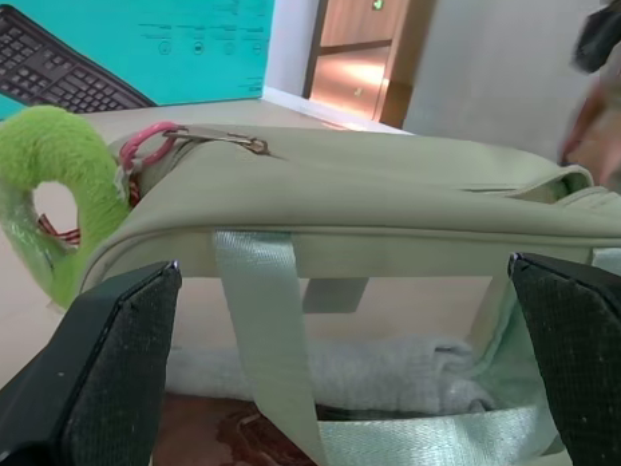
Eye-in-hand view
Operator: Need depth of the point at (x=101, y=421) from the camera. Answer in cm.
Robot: Its depth is about 6.4 cm.
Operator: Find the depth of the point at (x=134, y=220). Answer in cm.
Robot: Somewhere near 15.5 cm.
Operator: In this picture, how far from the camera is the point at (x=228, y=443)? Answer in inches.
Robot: I'd estimate 8.1 in.
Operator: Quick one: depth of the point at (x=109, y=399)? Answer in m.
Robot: That's 0.066 m.
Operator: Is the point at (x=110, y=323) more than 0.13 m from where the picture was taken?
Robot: No.
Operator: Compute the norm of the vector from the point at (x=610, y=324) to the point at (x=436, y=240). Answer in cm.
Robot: About 10.3 cm.
